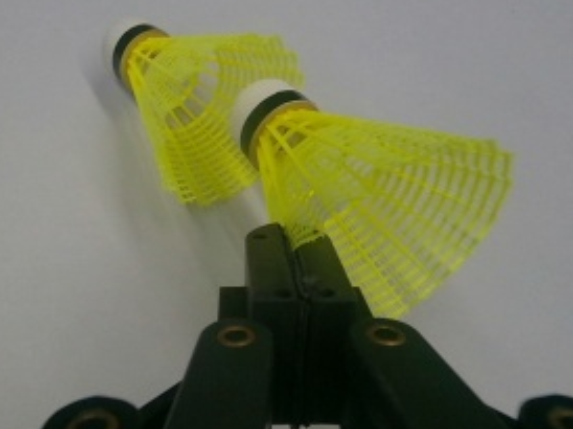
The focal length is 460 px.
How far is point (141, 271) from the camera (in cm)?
16.2
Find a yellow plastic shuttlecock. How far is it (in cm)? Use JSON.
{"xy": [164, 72], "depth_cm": 16.7}
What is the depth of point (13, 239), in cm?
15.9
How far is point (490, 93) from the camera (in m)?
0.232
